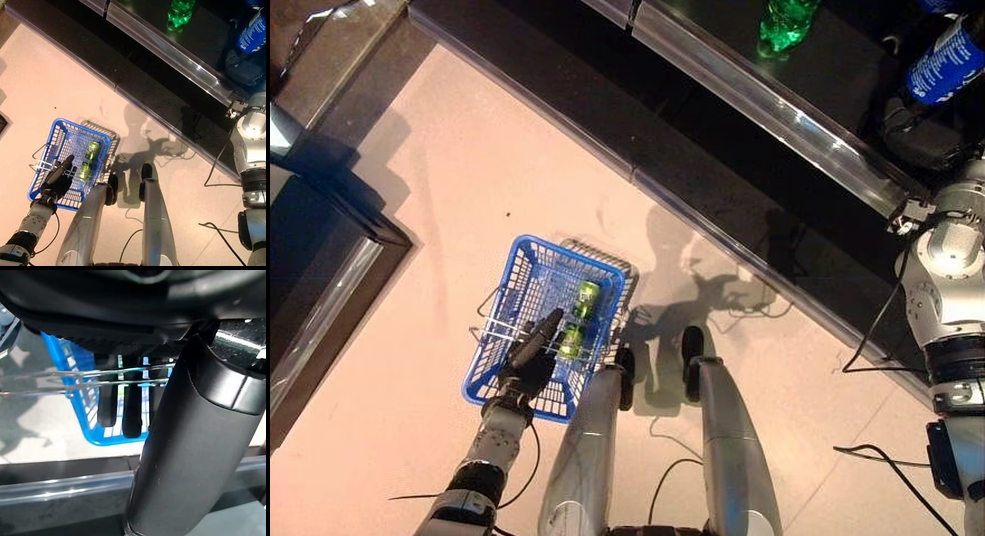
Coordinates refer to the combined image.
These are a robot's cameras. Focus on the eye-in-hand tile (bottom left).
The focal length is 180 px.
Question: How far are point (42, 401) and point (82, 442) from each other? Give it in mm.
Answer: 204 millimeters.

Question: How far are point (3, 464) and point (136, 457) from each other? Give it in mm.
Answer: 454 millimeters.

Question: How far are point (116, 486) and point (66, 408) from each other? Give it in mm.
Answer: 305 millimeters.

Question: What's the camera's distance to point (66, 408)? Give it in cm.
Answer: 61.6 centimeters.

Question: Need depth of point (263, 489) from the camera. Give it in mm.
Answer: 934 millimeters.

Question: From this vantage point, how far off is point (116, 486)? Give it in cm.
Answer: 61.5 centimeters.

